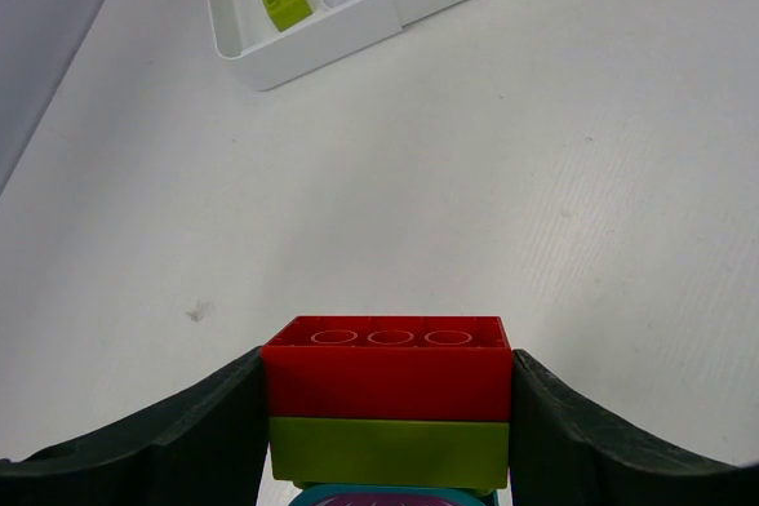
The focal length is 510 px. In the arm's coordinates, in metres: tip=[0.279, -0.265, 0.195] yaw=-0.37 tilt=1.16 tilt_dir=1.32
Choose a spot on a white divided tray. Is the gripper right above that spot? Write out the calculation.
White divided tray: at (354, 17)
Where the gripper would land: (384, 361)
Error right in the image ≈ -0.066 m
Error up in the image ≈ 0.267 m
Image right, in the arm's axes = (cos(yaw), sin(yaw)) = (cos(-0.37), sin(-0.37)) = (0.932, -0.362)
Image up, in the arm's axes = (-sin(yaw), cos(yaw)) = (0.362, 0.932)
Move = error right × image right + error up × image up = -0.066 × (0.932, -0.362) + 0.267 × (0.362, 0.932) = (0.035, 0.273) m
New position = tip + move = (0.279, -0.265) + (0.035, 0.273) = (0.314, 0.008) m
Distance to move = √(0.035² + 0.273²) = 0.275 m
Lined up (within 0.02 m)? 0.275 ≥ 0.02, so no
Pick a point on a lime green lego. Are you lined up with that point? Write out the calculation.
Lime green lego: at (412, 453)
Where the gripper would land: (384, 361)
Error right in the image ≈ 0.011 m
Error up in the image ≈ -0.026 m
Image right, in the arm's axes = (cos(yaw), sin(yaw)) = (cos(-0.37), sin(-0.37)) = (0.932, -0.362)
Image up, in the arm's axes = (-sin(yaw), cos(yaw)) = (0.362, 0.932)
Move = error right × image right + error up × image up = 0.011 × (0.932, -0.362) + (-0.026) × (0.362, 0.932) = (0.001, -0.028) m
New position = tip + move = (0.279, -0.265) + (0.001, -0.028) = (0.280, -0.293) m
Distance to move = √(0.001² + (-0.028)²) = 0.028 m
Lined up (within 0.02 m)? 0.028 ≥ 0.02, so no
